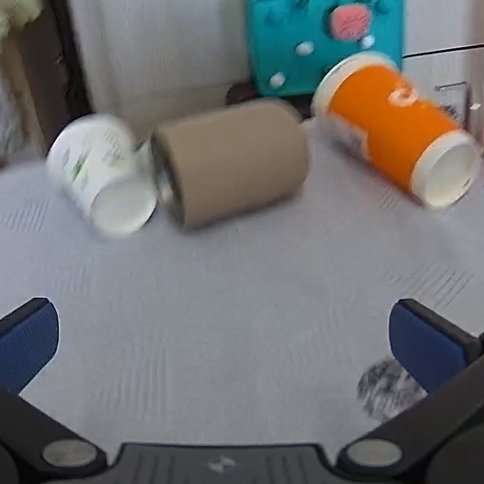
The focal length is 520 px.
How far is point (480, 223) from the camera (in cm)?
34.1
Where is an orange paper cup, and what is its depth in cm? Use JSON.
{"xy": [368, 105], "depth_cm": 39.0}
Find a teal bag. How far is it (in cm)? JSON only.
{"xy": [294, 8], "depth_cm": 84.3}
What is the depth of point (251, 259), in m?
0.34
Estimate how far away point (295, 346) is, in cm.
27.3
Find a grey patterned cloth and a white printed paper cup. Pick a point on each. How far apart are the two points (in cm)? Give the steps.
Grey patterned cloth: pixel (244, 328), depth ≈ 28.8 cm
White printed paper cup: pixel (94, 162), depth ≈ 36.8 cm
Offset across the image ≈ 14.4 cm
Depth offset = 36.8 - 28.8 = 8.0 cm
Straight-line distance = √(offset across the image² + depth offset²) = √(14.4² + 8.0²) = 16.5 cm
